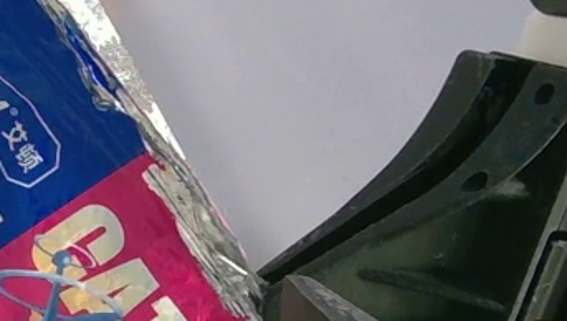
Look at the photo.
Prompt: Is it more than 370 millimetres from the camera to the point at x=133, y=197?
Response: no

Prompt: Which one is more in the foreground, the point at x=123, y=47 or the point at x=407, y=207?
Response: point at x=407, y=207

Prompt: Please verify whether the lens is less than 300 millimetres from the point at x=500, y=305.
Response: yes

